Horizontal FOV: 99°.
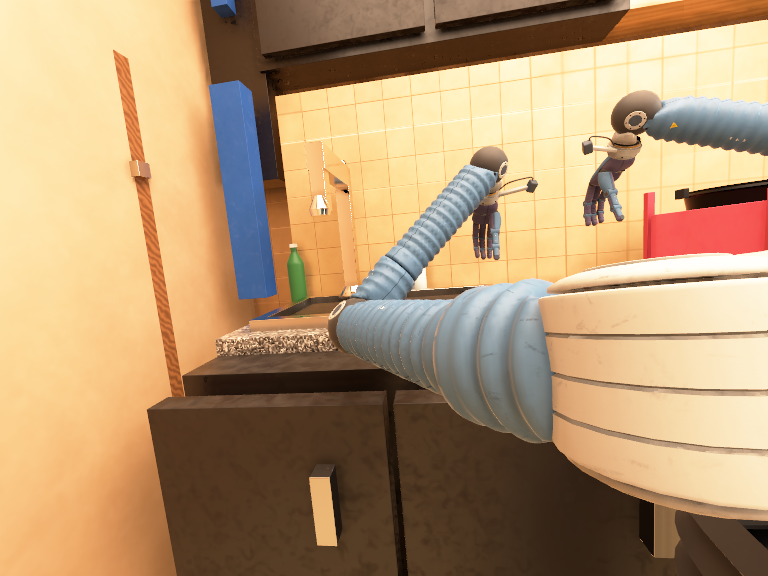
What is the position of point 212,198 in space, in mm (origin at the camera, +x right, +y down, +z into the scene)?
(-779, -406, 1502)

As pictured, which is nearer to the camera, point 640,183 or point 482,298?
point 482,298

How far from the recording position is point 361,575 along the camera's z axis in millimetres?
691

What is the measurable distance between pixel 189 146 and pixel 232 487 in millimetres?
1310

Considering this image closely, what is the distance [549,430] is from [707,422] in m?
0.085

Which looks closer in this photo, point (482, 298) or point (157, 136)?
point (482, 298)

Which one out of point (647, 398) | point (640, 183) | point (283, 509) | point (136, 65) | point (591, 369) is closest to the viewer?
point (647, 398)

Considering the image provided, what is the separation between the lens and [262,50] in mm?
1378

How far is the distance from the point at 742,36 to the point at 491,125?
928 millimetres

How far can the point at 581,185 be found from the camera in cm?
135.3

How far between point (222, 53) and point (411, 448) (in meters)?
1.757

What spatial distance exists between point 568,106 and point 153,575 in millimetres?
2234

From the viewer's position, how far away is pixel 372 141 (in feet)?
4.702

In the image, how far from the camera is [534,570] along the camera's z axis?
2.104 ft

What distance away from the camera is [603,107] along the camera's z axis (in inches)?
51.45

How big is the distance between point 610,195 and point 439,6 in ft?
3.446

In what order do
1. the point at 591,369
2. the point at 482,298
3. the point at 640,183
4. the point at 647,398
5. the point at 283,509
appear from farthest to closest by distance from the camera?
the point at 640,183
the point at 283,509
the point at 482,298
the point at 591,369
the point at 647,398

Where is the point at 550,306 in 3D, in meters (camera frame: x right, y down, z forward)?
(0.103, 0.011, 0.205)

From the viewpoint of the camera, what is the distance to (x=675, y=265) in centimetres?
16.2

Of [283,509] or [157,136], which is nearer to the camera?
[283,509]

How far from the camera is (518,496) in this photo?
0.626 m

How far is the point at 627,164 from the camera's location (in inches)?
29.89

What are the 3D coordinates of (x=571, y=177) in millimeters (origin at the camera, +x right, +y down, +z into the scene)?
(768, -452, 1354)
